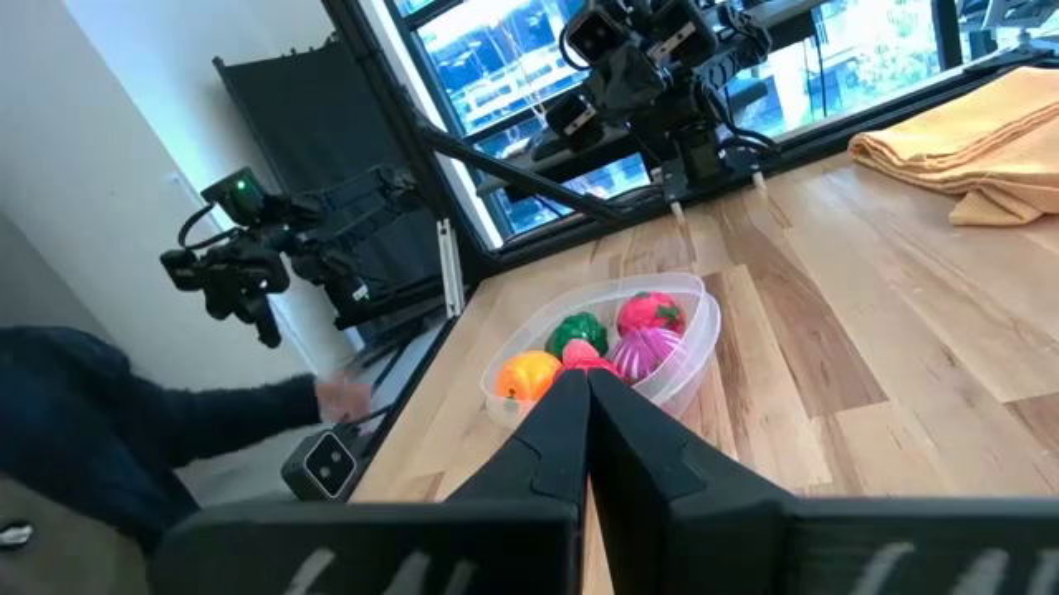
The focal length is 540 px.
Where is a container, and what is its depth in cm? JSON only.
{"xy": [667, 387], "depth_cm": 33.4}
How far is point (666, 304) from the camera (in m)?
0.407
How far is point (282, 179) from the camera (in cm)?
345.1
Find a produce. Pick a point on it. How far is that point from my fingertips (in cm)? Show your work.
Where the fingertips would meet: at (592, 391), depth ≈ 10.9 cm
Produce: at (652, 311), depth ≈ 40.4 cm
Forward = object depth - fingertip depth = 40.4 - 10.9 = 29.5 cm
Right of the fingertips ≈ 7.3 cm
Down from the fingertips ≈ -1.0 cm
Straight-line distance = √(forward² + right² + down²) = √(29.5² + 7.3² + (-1.0)²) = 30.4 cm
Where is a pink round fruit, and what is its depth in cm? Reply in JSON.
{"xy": [646, 346], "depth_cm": 37.2}
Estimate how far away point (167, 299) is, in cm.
320.1
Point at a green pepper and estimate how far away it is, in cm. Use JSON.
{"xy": [579, 328], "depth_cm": 42.3}
